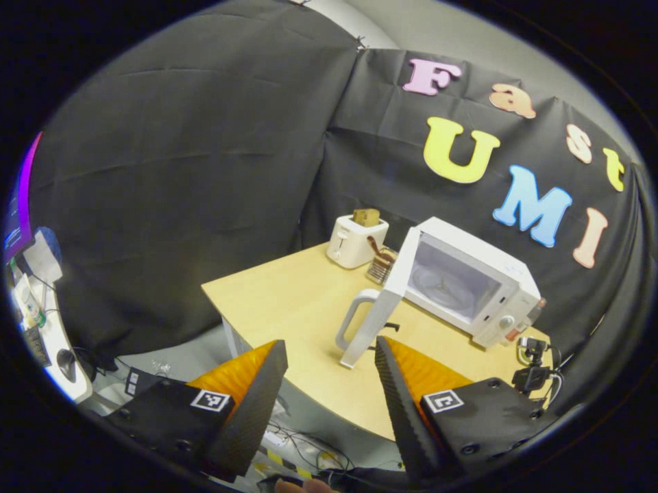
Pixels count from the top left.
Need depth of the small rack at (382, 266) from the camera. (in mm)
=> Around 729 mm.
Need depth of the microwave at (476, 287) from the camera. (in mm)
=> Around 660 mm.
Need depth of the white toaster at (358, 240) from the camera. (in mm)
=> Around 724 mm.
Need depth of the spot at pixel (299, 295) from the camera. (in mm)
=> Around 593 mm.
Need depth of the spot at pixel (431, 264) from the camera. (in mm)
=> Around 717 mm.
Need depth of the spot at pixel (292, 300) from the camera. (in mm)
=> Around 565 mm.
